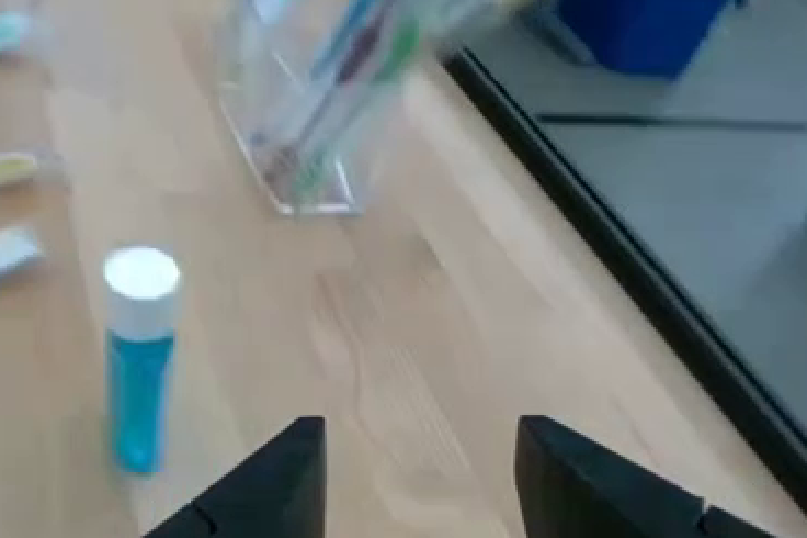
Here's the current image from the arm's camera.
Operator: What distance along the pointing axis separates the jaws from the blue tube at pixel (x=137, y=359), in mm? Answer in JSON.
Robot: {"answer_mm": 110}
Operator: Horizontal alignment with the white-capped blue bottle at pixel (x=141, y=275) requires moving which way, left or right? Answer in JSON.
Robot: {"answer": "left"}
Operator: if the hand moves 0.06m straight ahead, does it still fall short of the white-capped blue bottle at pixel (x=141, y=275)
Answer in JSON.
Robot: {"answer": true}
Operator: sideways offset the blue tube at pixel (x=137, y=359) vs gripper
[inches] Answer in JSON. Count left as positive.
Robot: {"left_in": 3.1}
